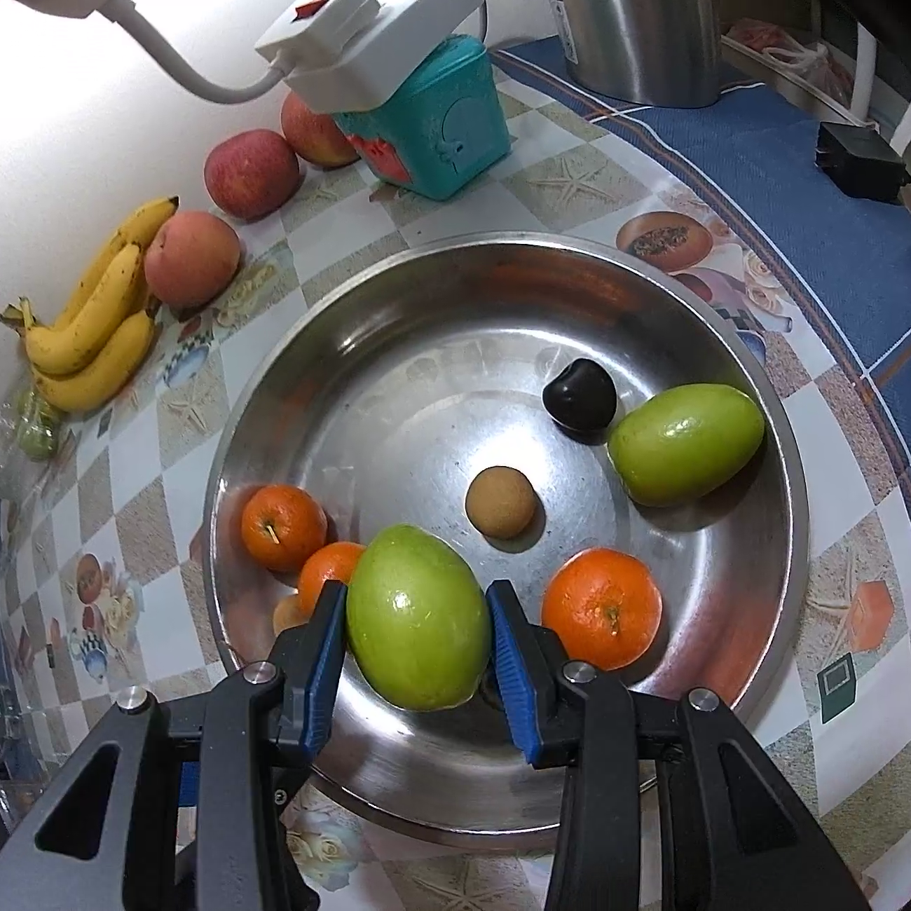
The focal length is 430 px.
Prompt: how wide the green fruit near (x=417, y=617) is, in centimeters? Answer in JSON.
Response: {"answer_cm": 4}

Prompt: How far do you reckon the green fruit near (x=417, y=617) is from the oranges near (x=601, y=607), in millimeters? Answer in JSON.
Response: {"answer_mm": 55}

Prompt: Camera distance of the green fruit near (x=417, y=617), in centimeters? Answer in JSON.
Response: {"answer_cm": 10}

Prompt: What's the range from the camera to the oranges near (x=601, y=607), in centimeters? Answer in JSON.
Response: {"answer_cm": 11}

